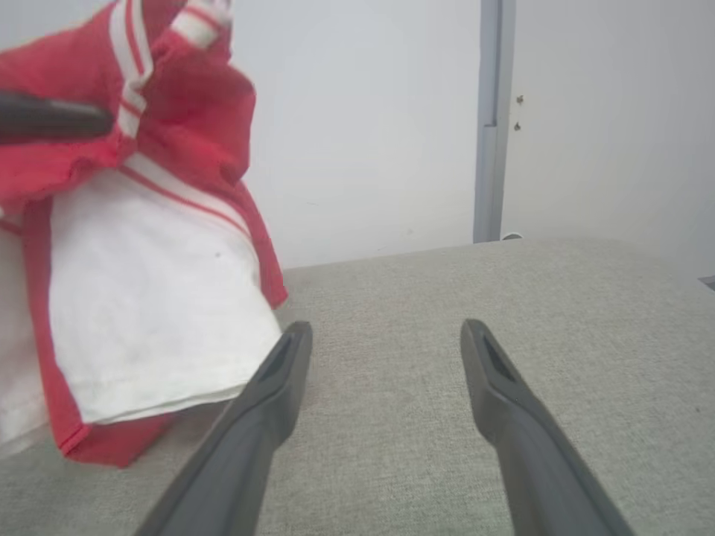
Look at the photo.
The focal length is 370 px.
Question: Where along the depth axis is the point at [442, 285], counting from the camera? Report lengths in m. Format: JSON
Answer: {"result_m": 0.333}

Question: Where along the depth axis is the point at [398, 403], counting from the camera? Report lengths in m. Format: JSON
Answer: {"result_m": 0.225}

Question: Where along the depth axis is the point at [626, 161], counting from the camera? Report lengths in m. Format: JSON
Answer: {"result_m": 0.603}

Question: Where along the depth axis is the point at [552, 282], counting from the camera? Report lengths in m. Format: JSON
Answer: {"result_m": 0.322}

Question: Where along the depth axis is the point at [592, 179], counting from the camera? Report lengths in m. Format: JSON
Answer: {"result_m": 0.615}

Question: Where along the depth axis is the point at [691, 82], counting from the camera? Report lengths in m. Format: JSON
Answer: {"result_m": 0.545}

